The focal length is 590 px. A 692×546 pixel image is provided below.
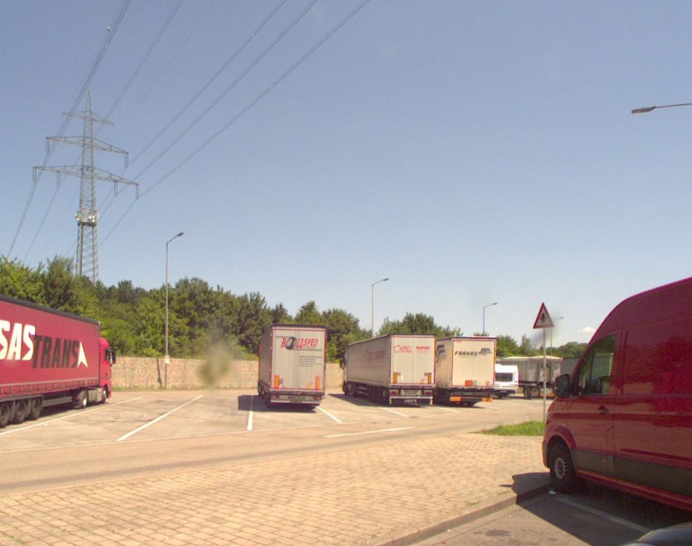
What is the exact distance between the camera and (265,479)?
7.91 m

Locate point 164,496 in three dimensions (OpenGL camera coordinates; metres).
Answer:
(-2.20, -2.62, -6.50)

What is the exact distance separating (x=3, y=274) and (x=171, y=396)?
16.8 metres

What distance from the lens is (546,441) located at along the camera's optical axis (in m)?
8.83

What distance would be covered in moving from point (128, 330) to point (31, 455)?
130 feet

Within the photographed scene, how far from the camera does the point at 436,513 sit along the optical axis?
244 inches

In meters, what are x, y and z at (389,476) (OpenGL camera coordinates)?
(0.60, -2.97, -8.54)

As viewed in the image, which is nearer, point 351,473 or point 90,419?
point 351,473

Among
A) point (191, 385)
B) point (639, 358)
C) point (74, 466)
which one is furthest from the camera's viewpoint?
point (191, 385)

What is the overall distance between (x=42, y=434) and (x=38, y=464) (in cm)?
616

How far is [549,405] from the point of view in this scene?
29.7ft

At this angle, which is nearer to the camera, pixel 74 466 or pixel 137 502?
pixel 137 502

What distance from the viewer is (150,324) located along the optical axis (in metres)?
49.2

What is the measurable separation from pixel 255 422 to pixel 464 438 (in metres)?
9.25

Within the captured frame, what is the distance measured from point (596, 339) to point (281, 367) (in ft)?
64.4

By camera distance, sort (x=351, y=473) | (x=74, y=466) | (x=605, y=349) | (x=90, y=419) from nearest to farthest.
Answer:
(x=605, y=349), (x=351, y=473), (x=74, y=466), (x=90, y=419)

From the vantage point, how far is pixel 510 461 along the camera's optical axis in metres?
10.4

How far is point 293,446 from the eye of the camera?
516 inches

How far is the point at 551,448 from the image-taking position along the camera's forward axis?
8778mm

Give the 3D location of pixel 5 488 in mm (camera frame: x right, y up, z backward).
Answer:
(-4741, -2898, -7121)

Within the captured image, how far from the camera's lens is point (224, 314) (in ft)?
187

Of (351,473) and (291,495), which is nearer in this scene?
(291,495)

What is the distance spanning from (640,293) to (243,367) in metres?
49.3
